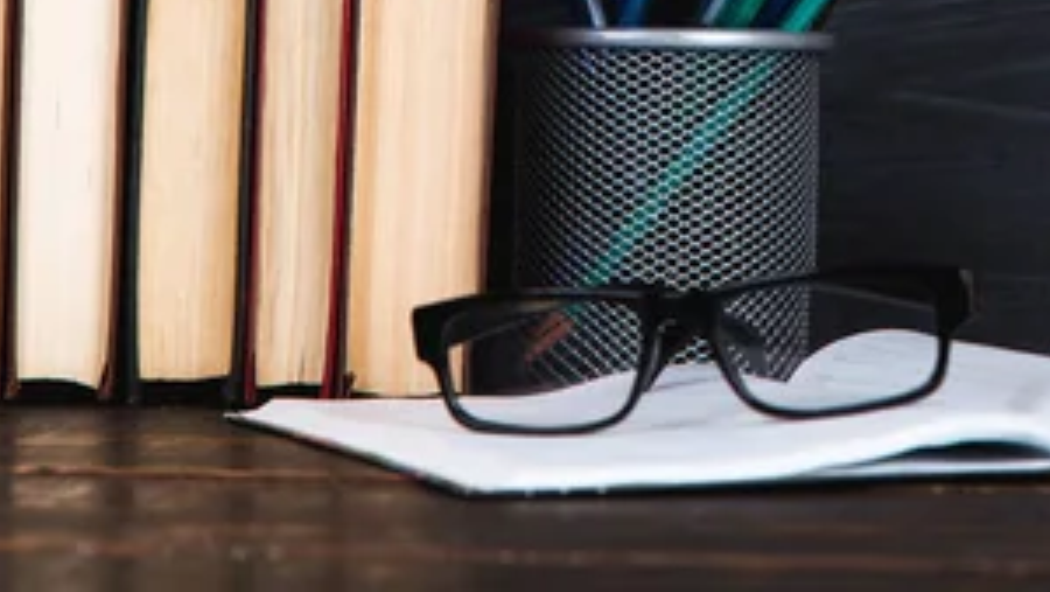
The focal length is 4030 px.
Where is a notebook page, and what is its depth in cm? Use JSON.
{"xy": [684, 436], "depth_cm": 90.9}
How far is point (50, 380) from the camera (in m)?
1.042
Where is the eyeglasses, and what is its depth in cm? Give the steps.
Location: (722, 331)
Opposite edges: (421, 359), (967, 317)
Apparent span = √((967 - 421)² + (359 - 317)²) = 548 px
Physical span ≈ 13.7 cm
Depth = focal length · physical span / apparent span = 4030 · 13.7 / 548 = 100.8 cm
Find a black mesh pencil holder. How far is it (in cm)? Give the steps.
Location: (663, 166)
Opposite edges: (516, 239), (817, 89)
Apparent span = √((817 - 516)² + (239 - 89)²) = 336 px
Physical span ≈ 8.8 cm
Depth = focal length · physical span / apparent span = 4030 · 8.8 / 336 = 105.5 cm
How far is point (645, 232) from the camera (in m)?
1.051
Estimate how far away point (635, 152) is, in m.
1.050
